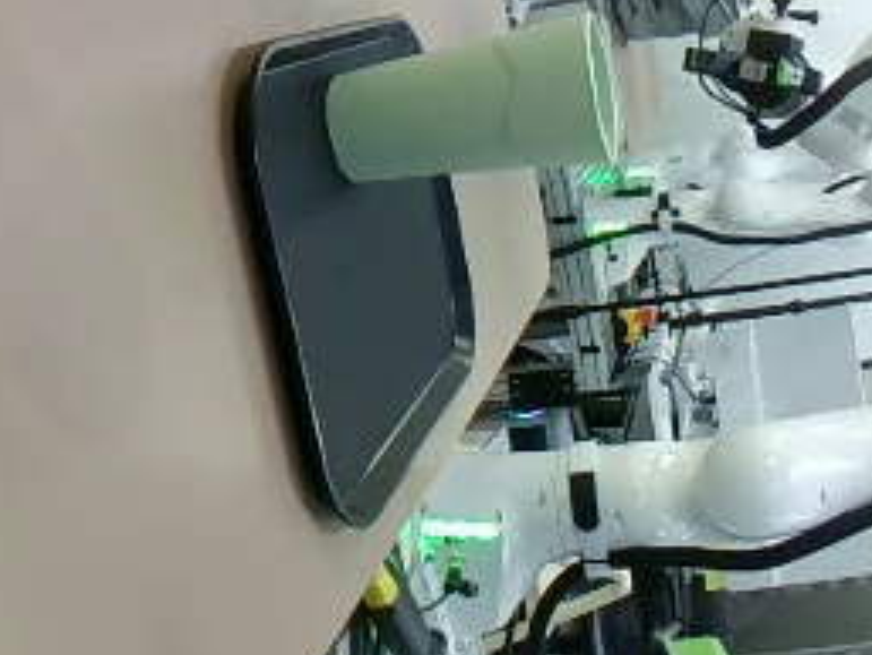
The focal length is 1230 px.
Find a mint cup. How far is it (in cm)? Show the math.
Position in the image: (527, 100)
Endpoints: (463, 49), (480, 166)
Span in pixels = sqrt((480 - 463)^2 + (166 - 49)^2) = 118 px
Real span: about 6.6 cm
Depth = focal length * real span / span in pixels = 1230 * 6.6 / 118 = 68.8 cm
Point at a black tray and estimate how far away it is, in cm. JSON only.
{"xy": [361, 263], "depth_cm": 73.0}
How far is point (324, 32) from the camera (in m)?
0.706
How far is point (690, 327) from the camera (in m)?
2.862
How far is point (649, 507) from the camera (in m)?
1.132
